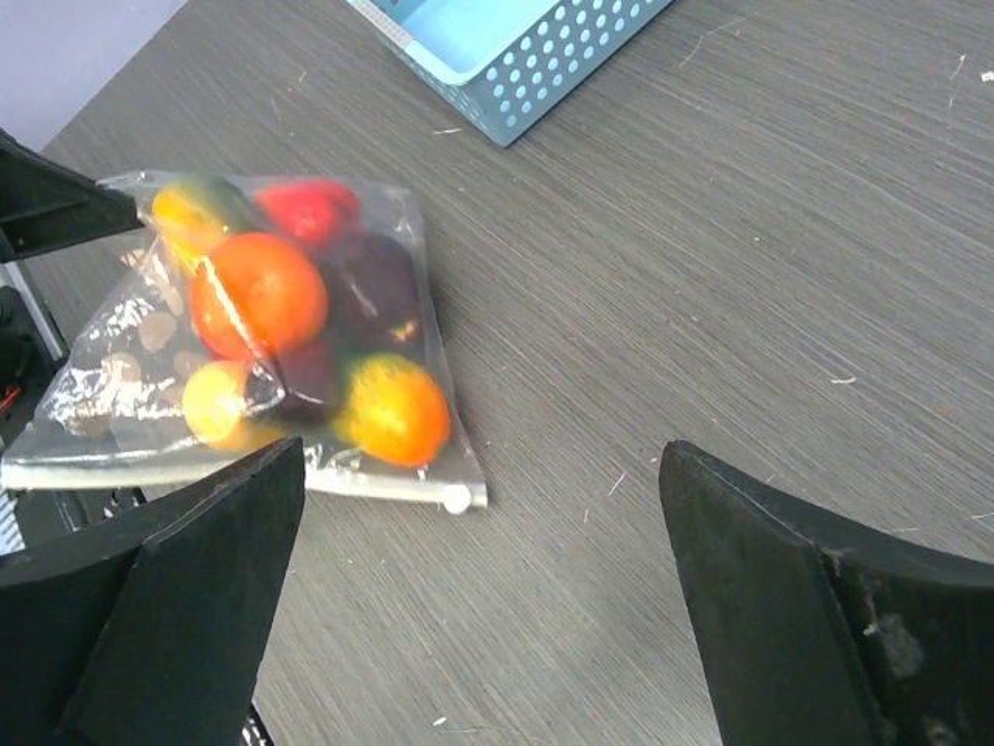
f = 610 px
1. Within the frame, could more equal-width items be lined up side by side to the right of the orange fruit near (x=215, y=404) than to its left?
yes
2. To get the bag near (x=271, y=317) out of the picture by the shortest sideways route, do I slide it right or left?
left
